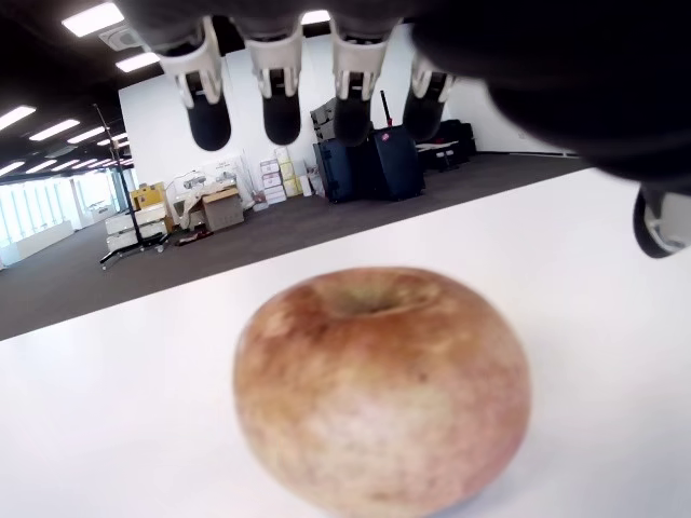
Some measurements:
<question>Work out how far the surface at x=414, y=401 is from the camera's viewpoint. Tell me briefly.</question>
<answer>8.7 cm or so.</answer>
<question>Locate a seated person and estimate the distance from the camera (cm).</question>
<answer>I can't find the seated person in this picture.</answer>
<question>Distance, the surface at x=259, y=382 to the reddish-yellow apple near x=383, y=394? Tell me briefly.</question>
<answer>Best guess: 2.9 cm.</answer>
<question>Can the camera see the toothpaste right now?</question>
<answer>No.</answer>
